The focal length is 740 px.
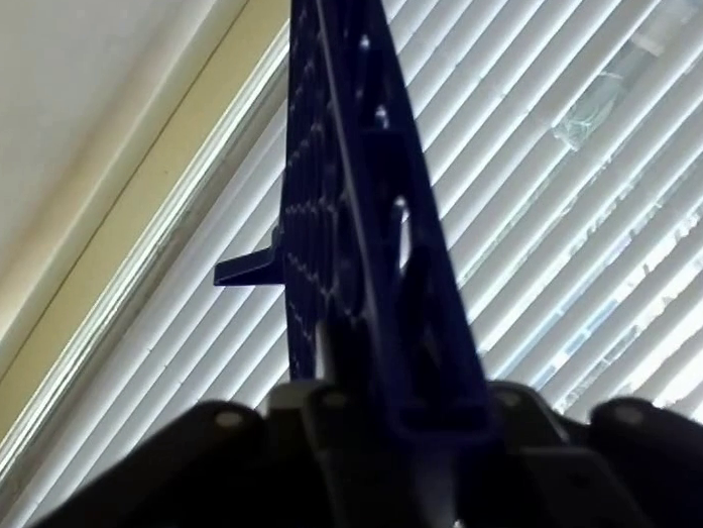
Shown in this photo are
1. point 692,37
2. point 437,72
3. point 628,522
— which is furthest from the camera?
point 437,72

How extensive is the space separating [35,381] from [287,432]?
651 millimetres

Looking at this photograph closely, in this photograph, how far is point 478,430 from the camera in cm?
11.1

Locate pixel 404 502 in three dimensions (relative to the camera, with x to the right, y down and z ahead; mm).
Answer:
(6, 30, 93)

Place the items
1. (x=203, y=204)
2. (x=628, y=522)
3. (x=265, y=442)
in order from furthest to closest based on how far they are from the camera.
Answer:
(x=203, y=204) > (x=265, y=442) > (x=628, y=522)

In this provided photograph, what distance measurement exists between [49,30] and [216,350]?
0.959 ft

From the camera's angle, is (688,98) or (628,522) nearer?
(628,522)

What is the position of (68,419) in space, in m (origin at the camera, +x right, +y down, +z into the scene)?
(-0.271, 0.149, 0.679)

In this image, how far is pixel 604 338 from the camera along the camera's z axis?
54.9 centimetres

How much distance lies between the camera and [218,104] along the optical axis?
0.636 metres

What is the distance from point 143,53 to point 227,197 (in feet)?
0.452

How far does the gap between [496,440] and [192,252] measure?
21.98 inches

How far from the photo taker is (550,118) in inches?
22.02

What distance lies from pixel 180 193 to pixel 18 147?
15.3 centimetres

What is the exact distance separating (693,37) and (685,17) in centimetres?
1.5

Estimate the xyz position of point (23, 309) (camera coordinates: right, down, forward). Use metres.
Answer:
(-0.310, 0.043, 0.667)

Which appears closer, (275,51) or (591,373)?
(591,373)

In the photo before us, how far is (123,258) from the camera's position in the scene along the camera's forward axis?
2.166 ft

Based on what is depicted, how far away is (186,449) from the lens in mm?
107

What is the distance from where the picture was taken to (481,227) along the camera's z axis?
0.573m

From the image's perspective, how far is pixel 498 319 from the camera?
566 millimetres

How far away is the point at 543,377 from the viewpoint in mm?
561
